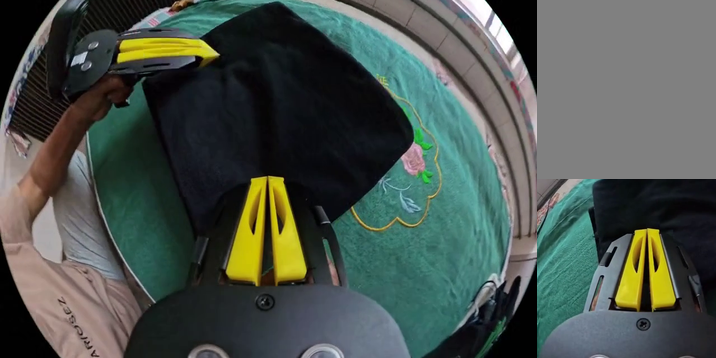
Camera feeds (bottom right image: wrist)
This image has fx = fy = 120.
Prompt: How far does the camera sit from the surface at (564,274), in centimeters?
Response: 34.9 cm

Prompt: Is the green embroidered cover seen at (561,263) out past 20 cm from the camera? Return a boolean.
Response: True

Prompt: Between the surface at (577,208) and the black pants seen at (692,203), which is at greater depth?
Response: The surface at (577,208)

Prompt: Compute the depth of the surface at (704,181) in camera coordinates. I need it in centimeters.
Response: 17.4 cm

